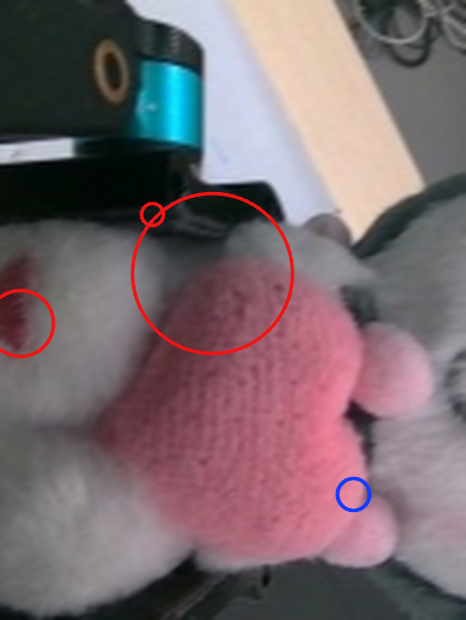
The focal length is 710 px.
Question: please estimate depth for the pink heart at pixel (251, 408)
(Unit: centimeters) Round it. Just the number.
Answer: 5

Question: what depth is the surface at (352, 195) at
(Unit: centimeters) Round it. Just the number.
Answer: 40

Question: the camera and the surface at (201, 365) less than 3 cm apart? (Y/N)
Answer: N.

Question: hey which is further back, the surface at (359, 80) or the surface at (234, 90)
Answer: surface at (359, 80)

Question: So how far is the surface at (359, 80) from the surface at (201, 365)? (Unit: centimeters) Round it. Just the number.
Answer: 39

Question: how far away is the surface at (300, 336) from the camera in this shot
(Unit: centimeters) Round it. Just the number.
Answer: 6

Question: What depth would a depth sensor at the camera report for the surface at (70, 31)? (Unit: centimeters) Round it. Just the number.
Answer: 6

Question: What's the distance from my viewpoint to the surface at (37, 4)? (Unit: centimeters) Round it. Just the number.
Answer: 6

